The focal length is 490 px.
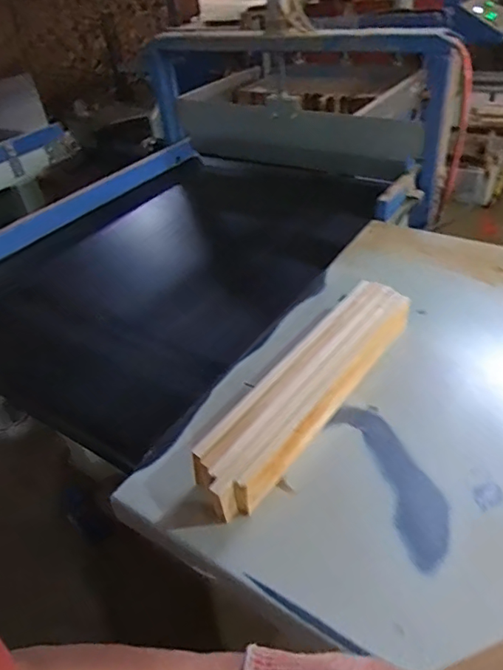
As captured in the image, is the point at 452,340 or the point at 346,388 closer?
the point at 346,388

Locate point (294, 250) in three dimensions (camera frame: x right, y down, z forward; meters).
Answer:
(0.117, -0.232, 1.326)

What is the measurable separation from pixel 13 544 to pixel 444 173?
1.71m

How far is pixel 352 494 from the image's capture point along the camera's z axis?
2.108 feet

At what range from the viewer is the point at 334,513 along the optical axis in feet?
2.06

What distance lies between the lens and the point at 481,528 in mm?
587

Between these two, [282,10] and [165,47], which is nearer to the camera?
[282,10]

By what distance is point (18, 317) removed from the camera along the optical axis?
103.9cm

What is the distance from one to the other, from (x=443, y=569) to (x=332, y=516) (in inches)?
5.50

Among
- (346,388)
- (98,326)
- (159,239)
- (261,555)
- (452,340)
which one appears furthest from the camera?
(159,239)

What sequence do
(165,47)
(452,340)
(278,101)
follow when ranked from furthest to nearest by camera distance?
(165,47)
(278,101)
(452,340)

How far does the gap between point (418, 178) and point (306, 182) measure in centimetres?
31.5

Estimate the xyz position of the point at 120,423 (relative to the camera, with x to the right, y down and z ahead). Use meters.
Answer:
(-0.257, 0.174, 0.952)

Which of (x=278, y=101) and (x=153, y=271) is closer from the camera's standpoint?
(x=153, y=271)

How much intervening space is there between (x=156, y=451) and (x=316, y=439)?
0.24 m

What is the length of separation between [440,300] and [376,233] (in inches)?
12.12

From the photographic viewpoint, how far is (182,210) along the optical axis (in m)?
1.54

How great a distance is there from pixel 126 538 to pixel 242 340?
0.92 meters

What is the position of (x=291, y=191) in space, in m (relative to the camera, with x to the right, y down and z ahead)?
(0.116, -0.417, 1.417)

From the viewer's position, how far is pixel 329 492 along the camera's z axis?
0.65 metres

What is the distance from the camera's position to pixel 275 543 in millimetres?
608

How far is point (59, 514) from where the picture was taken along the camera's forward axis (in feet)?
5.15

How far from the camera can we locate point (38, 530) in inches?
61.77
